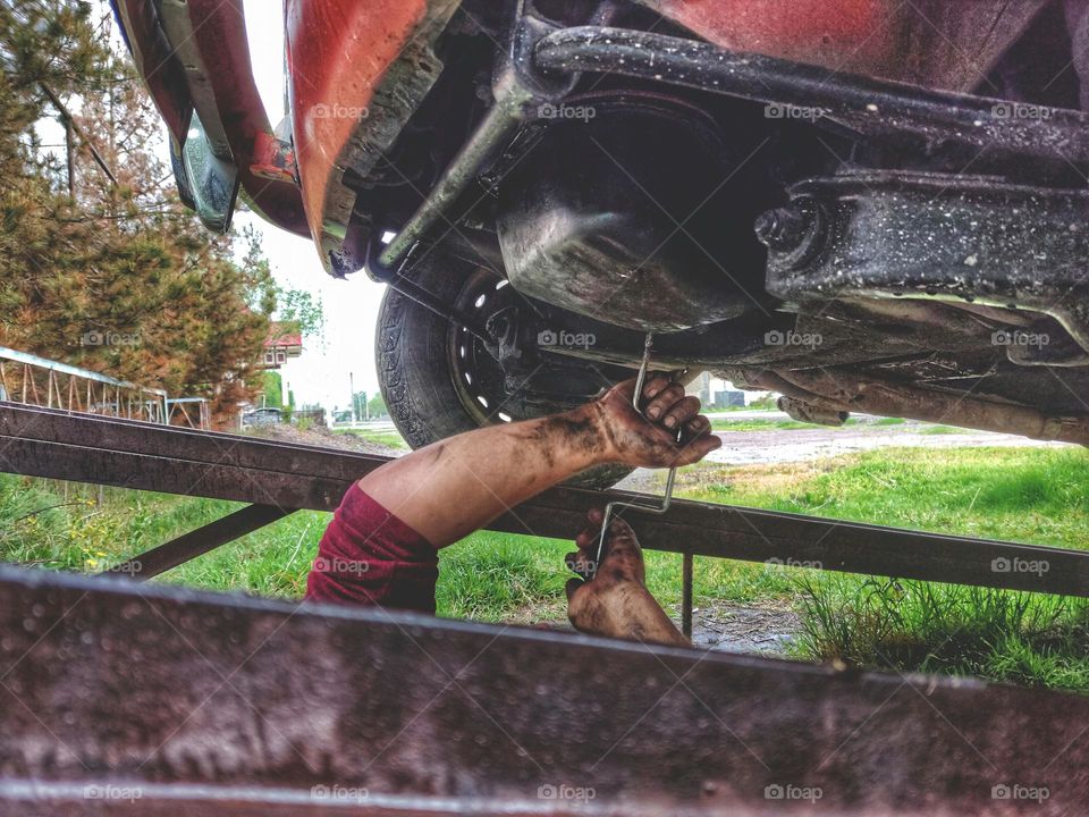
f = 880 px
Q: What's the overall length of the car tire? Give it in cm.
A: 52
